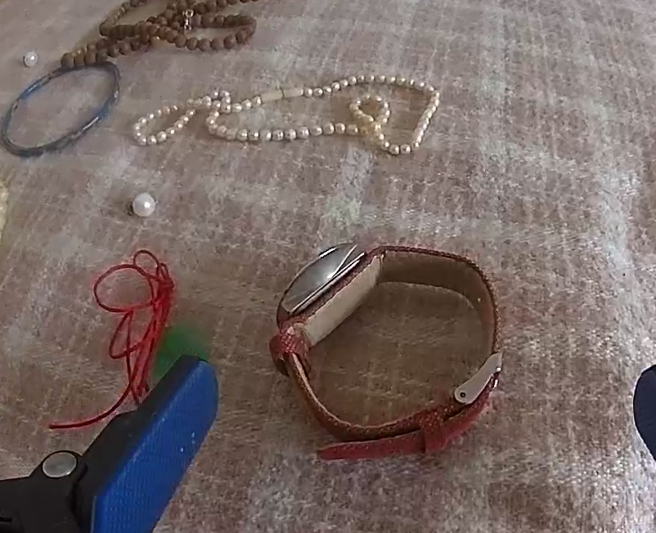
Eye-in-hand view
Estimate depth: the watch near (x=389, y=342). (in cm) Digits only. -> 14.2
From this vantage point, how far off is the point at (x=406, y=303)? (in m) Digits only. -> 0.148
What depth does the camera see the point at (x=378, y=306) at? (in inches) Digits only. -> 5.9
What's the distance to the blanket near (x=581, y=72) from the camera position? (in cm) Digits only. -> 20.9
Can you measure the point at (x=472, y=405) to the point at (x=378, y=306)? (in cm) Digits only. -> 4.6
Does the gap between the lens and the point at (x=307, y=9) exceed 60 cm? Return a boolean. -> False
